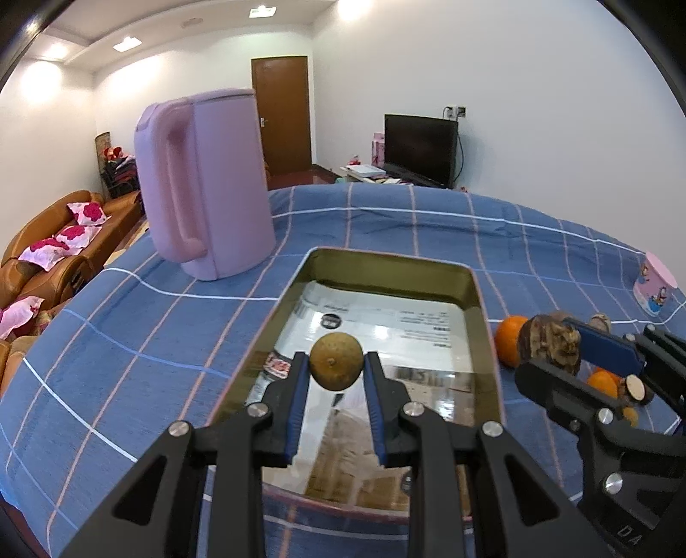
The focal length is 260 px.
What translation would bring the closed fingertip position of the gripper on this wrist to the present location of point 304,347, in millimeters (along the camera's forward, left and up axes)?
(68, 24, -7)

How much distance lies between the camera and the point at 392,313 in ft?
0.76

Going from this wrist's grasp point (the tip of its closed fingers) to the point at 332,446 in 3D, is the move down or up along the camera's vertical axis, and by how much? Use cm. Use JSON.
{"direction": "down", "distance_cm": 5.8}

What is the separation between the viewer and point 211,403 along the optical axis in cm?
15.9

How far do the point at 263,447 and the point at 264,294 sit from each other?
20.8 cm

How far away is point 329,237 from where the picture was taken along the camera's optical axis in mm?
344

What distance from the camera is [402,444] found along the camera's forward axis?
6.7 cm

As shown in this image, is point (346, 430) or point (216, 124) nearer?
point (346, 430)

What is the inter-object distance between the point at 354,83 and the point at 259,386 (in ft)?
10.20

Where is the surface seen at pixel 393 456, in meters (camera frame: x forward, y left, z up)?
(0.065, -0.017, -0.047)

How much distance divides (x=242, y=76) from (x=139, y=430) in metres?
4.33

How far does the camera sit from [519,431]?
133mm

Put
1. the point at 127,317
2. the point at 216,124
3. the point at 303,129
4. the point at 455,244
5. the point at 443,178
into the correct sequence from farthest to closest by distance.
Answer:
1. the point at 303,129
2. the point at 443,178
3. the point at 455,244
4. the point at 127,317
5. the point at 216,124

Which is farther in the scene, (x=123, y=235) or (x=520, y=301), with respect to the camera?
(x=123, y=235)

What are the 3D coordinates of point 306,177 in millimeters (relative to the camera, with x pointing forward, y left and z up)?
(3658, 435, 1751)

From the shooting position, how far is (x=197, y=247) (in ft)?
0.79

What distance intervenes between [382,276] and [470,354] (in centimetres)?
10.6

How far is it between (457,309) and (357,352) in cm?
15.6

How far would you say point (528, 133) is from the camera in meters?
0.85

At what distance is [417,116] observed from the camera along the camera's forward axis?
138.0 centimetres

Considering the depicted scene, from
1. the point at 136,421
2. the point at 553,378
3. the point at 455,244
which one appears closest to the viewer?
the point at 553,378

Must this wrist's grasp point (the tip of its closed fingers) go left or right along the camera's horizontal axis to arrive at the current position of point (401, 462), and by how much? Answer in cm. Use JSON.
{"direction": "right", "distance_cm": 2.0}

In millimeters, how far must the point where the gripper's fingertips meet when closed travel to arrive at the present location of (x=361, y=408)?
54

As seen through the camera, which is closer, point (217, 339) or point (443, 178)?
point (217, 339)

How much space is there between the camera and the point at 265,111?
315.9 centimetres

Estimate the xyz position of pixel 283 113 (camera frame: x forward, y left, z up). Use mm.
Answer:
(3279, 804, 2749)

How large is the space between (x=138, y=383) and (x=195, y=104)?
255 mm
